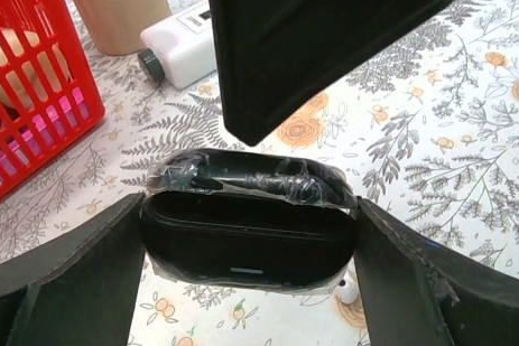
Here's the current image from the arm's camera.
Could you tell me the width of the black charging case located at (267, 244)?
2.7 centimeters

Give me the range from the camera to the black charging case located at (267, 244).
12.7 centimeters

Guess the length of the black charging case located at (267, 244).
6.3 centimeters

